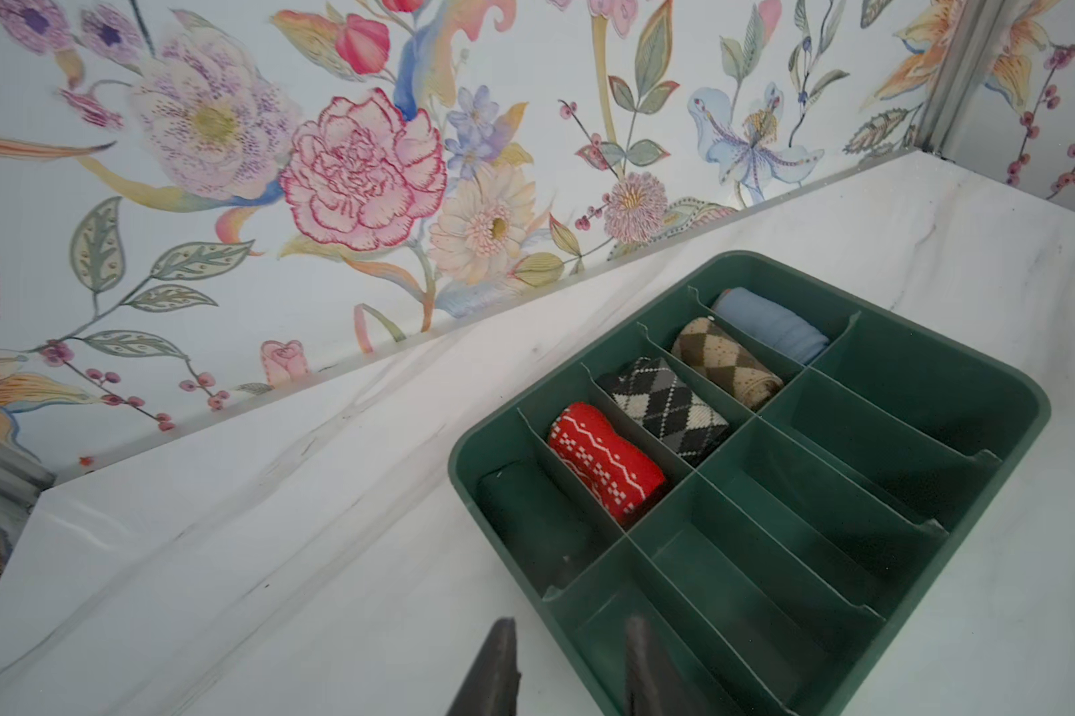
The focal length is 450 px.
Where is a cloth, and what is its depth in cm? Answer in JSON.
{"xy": [704, 345], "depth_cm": 35.0}
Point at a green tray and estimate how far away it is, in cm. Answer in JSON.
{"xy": [780, 564], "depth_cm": 26.0}
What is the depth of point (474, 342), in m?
0.50
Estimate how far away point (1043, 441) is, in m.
0.33
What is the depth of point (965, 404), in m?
0.29
